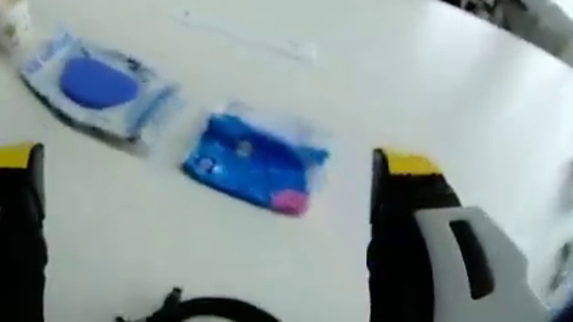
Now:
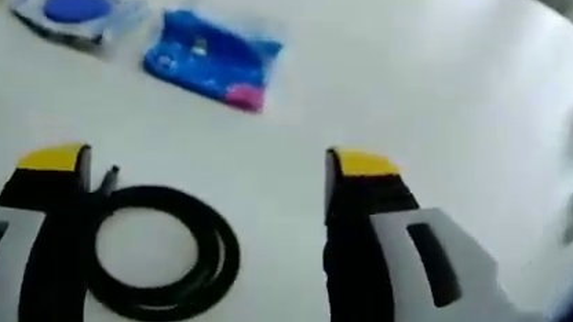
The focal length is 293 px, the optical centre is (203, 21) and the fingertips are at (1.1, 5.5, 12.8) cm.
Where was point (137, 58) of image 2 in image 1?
[176, 159]
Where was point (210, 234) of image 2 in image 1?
out of view
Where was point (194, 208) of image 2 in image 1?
[250, 313]
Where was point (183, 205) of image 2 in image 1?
[239, 311]
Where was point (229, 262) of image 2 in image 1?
out of view
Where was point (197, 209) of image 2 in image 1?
[253, 314]
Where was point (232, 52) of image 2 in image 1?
[275, 157]
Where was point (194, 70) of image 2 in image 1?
[239, 176]
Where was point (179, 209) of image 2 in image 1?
[236, 315]
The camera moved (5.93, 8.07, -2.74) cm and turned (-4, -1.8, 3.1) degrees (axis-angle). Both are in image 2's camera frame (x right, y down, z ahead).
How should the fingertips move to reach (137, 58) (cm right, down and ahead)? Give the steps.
In image 1: (176, 159)
Lens distortion: too large to triangulate
Depth by eye ≈ 31.4 cm
Right of the camera ≈ -7.3 cm
Down from the camera ≈ 4.1 cm
From the fingertips = (right, down, depth) - fingertips = (-7.3, 4.1, 31.4) - (1.1, 5.5, 12.8) = (-8.4, -1.4, 18.6) cm
Between the fingers? no
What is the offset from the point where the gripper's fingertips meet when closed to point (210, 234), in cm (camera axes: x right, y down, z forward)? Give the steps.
In image 1: out of view, so can't triangulate
Depth by eye ≈ 16.0 cm
Right of the camera ≈ 0.4 cm
Down from the camera ≈ 14.5 cm
From the fingertips = (right, down, depth) - fingertips = (0.4, 14.5, 16.0) - (1.1, 5.5, 12.8) = (-0.7, 9.0, 3.2) cm
Between the fingers? no
